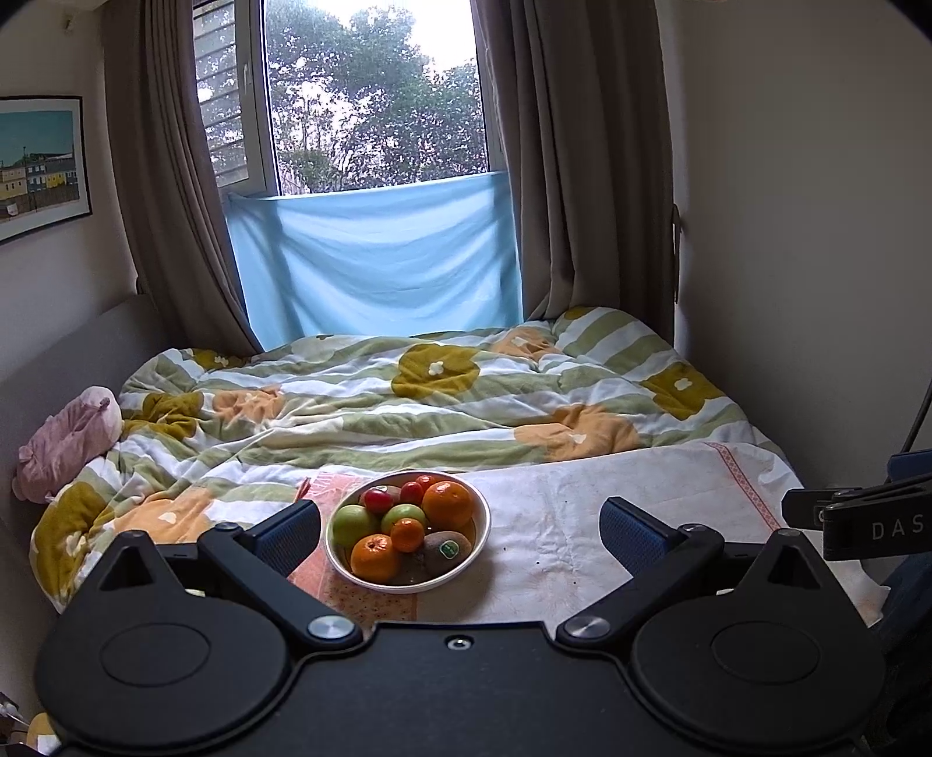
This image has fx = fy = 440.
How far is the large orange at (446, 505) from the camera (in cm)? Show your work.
Real size ~ 6.0 cm
Edge pixels: (421, 505), (472, 505)
Apparent size = 472 - 421 = 51 px
Depth = focal length * real size / apparent size = 440 * 6.0 / 51 = 51.8 cm
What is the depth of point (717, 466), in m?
0.555
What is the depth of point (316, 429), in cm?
105.9
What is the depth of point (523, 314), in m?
1.637
